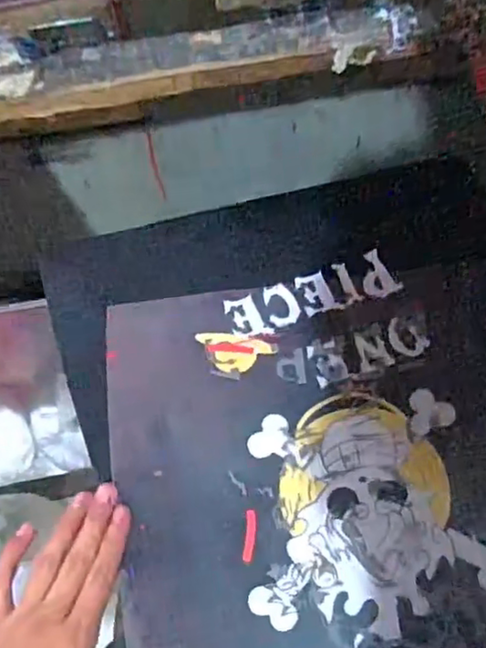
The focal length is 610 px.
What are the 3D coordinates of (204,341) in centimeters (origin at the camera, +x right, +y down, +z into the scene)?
(-2.8, 1.6, 46.0)

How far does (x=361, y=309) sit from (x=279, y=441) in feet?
0.391

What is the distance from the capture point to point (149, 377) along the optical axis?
448 mm

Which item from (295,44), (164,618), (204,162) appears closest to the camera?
(164,618)

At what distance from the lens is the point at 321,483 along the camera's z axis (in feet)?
1.352

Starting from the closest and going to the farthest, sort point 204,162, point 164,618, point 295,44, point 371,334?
point 164,618 → point 371,334 → point 295,44 → point 204,162

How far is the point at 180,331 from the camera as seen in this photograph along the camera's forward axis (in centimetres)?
46.4

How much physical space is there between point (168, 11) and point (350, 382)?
1.203ft

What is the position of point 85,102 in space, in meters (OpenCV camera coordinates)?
(-0.139, -0.189, 0.591)

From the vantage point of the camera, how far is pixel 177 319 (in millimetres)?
467

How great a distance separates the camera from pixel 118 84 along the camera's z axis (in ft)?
1.927

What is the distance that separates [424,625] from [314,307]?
23.7 centimetres

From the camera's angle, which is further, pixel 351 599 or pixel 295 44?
pixel 295 44

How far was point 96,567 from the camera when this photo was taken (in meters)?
0.384

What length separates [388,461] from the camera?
416 millimetres

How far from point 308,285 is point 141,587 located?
0.249 metres

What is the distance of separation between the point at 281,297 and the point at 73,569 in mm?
244

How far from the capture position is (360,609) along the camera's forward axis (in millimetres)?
376

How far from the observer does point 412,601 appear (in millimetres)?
377

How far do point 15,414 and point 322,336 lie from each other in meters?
0.751

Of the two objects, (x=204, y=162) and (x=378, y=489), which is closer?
(x=378, y=489)

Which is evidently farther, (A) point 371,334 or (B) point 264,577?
(A) point 371,334

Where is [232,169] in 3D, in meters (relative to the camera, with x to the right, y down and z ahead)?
(-0.012, -0.201, 0.886)
